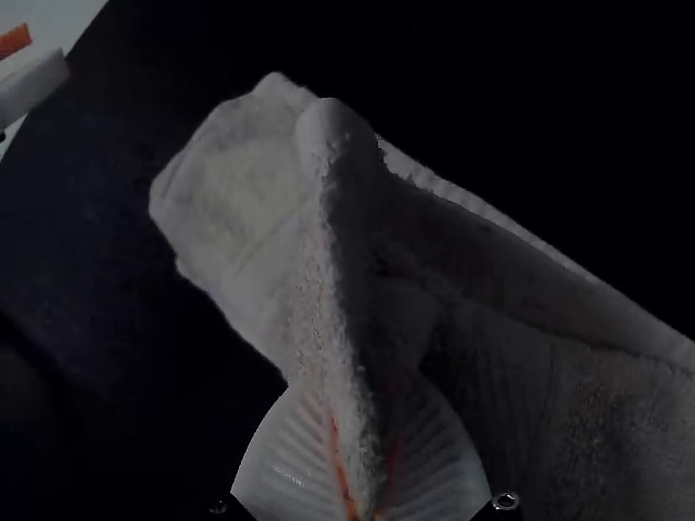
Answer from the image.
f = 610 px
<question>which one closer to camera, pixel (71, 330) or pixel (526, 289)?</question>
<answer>pixel (526, 289)</answer>
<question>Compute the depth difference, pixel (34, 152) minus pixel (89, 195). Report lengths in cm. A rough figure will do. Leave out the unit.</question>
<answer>7</answer>
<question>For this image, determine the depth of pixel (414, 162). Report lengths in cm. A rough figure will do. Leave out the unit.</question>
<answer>22</answer>
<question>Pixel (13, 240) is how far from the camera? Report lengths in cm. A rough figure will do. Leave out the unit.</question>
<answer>38</answer>
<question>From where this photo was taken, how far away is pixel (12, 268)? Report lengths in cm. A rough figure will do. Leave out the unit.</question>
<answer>37</answer>
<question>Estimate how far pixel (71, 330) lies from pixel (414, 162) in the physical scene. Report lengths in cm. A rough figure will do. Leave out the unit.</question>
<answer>22</answer>
